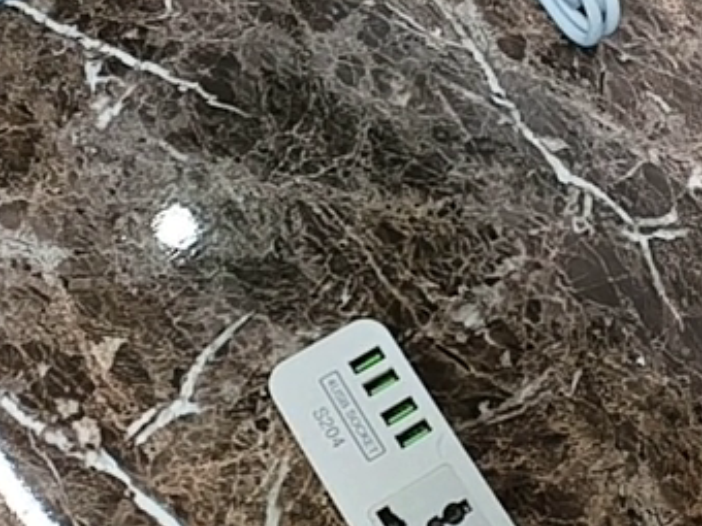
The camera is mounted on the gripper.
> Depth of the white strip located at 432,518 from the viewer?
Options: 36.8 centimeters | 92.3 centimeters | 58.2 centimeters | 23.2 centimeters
23.2 centimeters
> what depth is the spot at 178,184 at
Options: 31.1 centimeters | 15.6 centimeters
31.1 centimeters
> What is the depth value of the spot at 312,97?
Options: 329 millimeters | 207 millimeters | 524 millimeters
329 millimeters
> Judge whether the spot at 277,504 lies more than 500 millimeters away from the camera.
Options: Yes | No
No
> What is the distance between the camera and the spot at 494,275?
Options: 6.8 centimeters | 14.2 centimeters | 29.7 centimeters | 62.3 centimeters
29.7 centimeters
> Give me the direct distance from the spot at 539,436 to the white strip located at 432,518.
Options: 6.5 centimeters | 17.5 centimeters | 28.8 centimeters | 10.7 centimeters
6.5 centimeters
